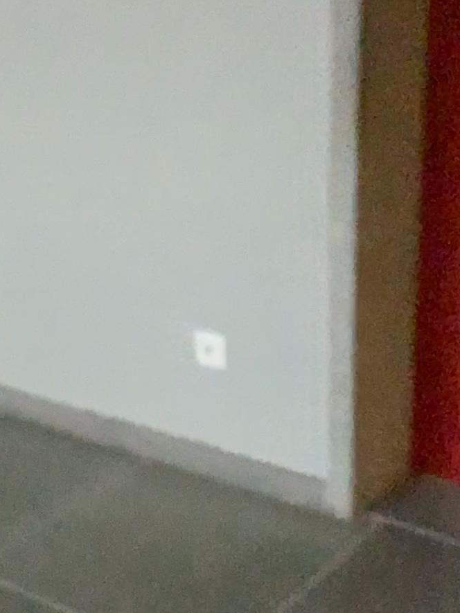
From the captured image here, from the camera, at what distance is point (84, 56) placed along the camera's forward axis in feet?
8.96

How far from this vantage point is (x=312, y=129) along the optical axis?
94.9 inches

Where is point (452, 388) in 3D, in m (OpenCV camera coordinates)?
(0.53, 0.20, 2.69)

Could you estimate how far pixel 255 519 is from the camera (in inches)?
105

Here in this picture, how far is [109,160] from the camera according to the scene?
9.15 feet

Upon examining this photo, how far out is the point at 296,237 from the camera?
2519 mm

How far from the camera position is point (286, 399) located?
268 cm

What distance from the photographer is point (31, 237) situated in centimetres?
303

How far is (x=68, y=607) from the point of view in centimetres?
234

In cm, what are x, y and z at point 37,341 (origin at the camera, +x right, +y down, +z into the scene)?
(-55, 10, 315)

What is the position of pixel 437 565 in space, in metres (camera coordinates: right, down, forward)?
(0.46, 0.57, 2.45)

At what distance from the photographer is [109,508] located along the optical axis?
2736 millimetres
